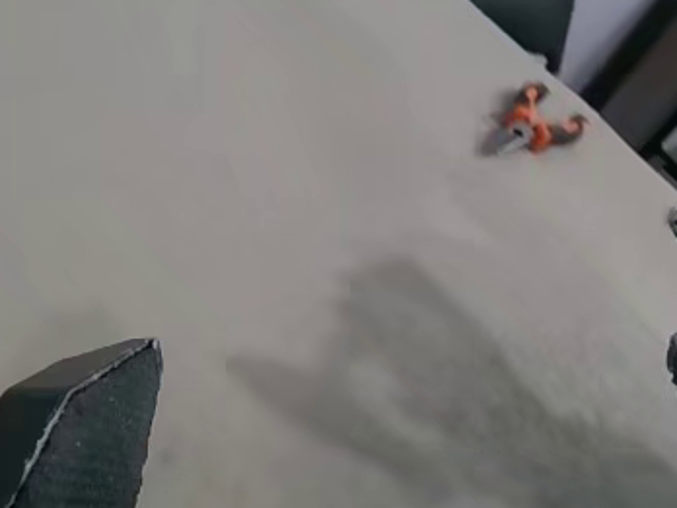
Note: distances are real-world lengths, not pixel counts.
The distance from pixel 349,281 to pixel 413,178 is 118 mm.
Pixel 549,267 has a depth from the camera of 439 mm.
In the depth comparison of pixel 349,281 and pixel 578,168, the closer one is pixel 349,281.
